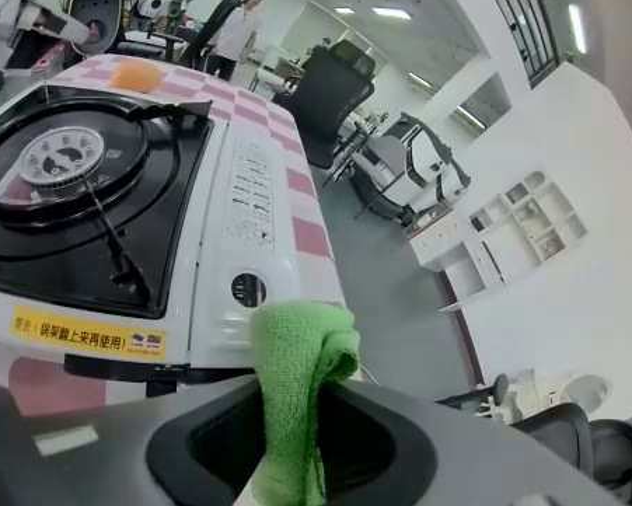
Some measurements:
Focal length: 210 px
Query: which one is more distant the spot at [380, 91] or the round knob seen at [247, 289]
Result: the spot at [380, 91]
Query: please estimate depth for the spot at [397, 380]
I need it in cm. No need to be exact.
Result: approximately 139 centimetres
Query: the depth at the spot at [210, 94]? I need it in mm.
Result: approximately 404 millimetres
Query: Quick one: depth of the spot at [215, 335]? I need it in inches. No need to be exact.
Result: approximately 4 inches
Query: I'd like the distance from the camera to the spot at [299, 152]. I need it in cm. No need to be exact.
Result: approximately 47 centimetres
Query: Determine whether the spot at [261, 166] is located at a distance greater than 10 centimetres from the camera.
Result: yes
